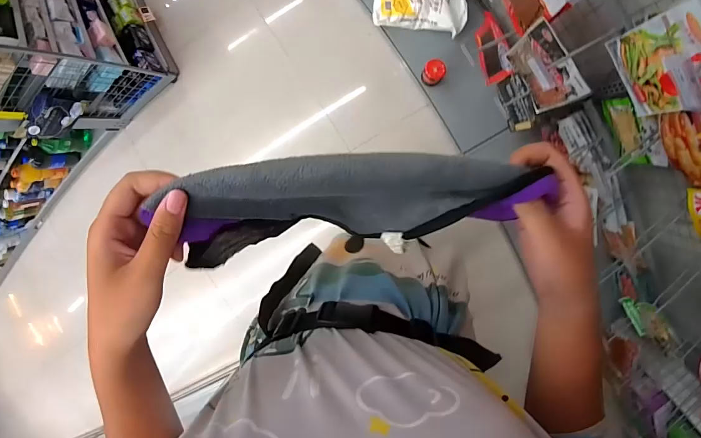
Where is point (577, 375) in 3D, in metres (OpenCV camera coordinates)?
(0.216, 0.145, 0.296)

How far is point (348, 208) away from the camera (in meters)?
0.319

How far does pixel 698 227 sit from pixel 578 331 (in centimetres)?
54.0

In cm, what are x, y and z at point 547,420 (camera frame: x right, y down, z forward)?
(21.0, 21.1, 32.8)

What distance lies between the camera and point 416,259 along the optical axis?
52.7cm

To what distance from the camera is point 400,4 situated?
3.896 ft

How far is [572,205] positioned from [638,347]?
1223mm

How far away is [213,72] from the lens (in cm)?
151.5

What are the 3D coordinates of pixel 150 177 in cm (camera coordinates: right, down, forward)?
(-14.0, -3.0, 24.3)

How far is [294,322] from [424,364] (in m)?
0.151

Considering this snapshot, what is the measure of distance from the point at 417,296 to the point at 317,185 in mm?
235

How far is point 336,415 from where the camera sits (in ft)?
0.792

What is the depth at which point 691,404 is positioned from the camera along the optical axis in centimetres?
70.5

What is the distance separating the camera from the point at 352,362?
0.296m

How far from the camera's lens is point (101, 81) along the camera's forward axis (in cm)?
109.7

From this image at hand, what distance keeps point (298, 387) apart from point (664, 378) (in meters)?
1.371

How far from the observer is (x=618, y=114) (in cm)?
71.4
